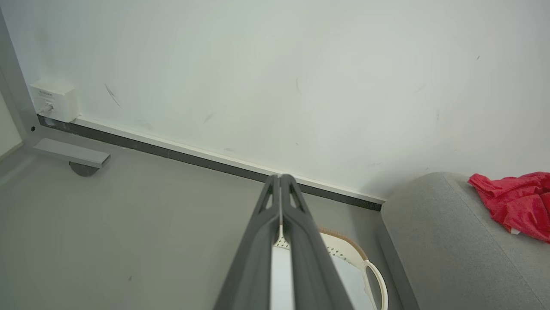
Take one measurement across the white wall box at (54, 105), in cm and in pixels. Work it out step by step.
Actual span ≈ 10.8 cm
Opposite edges: (49, 80), (58, 120)
Apparent span = sqrt((58 - 49)^2 + (120 - 80)^2) = 41 px
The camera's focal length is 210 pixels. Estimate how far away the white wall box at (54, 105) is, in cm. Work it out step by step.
Depth = focal length * actual span / apparent span = 210 * 10.8 / 41 = 55.3 cm
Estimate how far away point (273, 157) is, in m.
0.707
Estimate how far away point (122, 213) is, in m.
0.517
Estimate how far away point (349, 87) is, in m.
0.556
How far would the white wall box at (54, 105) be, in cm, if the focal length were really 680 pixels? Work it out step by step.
Depth = focal length * actual span / apparent span = 680 * 10.8 / 41 = 179.1 cm
